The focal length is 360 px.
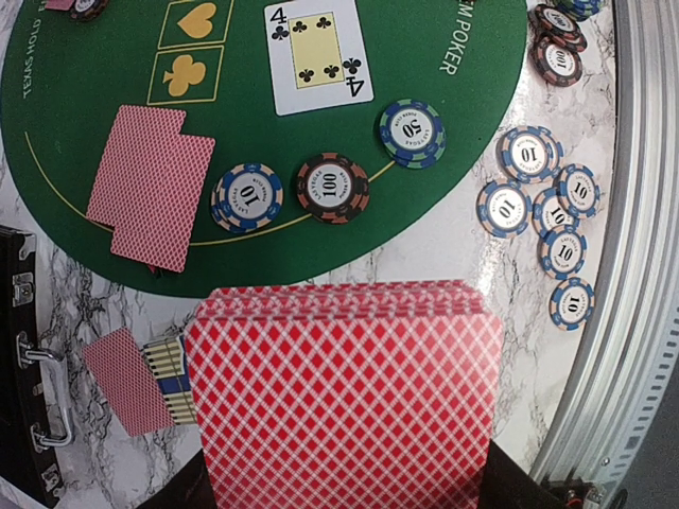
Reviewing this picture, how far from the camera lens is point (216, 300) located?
2.82 inches

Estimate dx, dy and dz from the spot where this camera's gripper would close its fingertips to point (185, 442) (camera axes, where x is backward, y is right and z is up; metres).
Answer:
(-0.153, -0.132, -0.094)

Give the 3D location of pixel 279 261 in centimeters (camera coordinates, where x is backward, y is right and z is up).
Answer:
(-22.5, -4.2, 0.0)

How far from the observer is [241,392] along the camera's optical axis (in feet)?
0.211

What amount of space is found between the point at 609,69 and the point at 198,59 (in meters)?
0.314

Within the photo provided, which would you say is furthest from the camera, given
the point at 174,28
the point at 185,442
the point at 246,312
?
the point at 185,442

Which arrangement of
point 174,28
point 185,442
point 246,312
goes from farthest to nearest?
point 185,442 → point 174,28 → point 246,312

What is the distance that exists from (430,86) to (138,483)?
41.1cm

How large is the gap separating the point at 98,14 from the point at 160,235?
21.5 cm

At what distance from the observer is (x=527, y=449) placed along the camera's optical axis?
9.51 inches

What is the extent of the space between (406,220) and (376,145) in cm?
5.0

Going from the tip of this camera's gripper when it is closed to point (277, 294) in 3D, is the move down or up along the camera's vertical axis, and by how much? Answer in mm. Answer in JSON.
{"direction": "up", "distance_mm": 46}

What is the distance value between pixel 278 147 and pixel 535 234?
18.0 centimetres

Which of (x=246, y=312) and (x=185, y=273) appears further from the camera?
(x=185, y=273)

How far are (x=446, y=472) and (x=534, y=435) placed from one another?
235 mm

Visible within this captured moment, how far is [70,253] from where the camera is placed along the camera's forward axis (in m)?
0.228

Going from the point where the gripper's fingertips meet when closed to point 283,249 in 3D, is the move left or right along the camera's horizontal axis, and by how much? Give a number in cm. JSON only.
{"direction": "left", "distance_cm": 4.0}

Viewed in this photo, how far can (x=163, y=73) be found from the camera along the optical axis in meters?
0.211

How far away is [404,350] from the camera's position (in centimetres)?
6.5

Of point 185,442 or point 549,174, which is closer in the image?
point 549,174

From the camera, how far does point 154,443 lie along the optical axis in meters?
0.247

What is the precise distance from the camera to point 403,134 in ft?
0.680

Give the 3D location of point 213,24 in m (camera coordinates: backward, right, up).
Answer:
(-0.206, -0.095, 0.170)

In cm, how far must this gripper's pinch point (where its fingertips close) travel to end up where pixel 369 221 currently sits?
15.1

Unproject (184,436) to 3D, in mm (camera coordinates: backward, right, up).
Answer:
(-245, -130, -141)

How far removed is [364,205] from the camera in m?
0.213

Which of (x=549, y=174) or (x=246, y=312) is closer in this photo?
(x=246, y=312)
